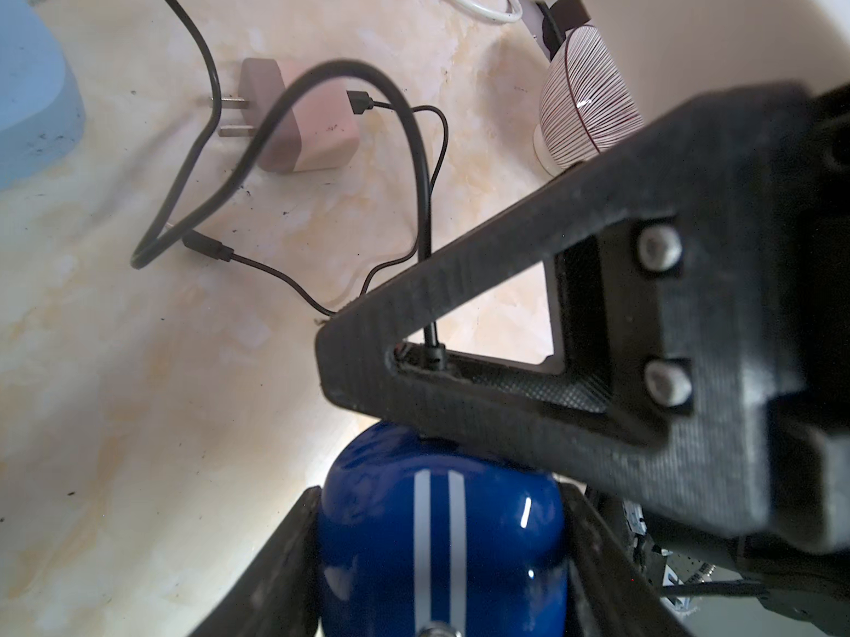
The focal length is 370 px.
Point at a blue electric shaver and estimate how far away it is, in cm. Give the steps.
Location: (438, 534)
Opposite edges: (317, 534), (567, 534)
Span in pixels = 567 − 317 = 250 px
Actual span ≈ 5.0 cm
Distance = focal length × actual span ÷ span in pixels = 370 × 5.0 ÷ 250 = 7.4 cm
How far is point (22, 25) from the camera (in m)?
0.120
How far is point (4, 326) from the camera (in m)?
0.124
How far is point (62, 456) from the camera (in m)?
0.126
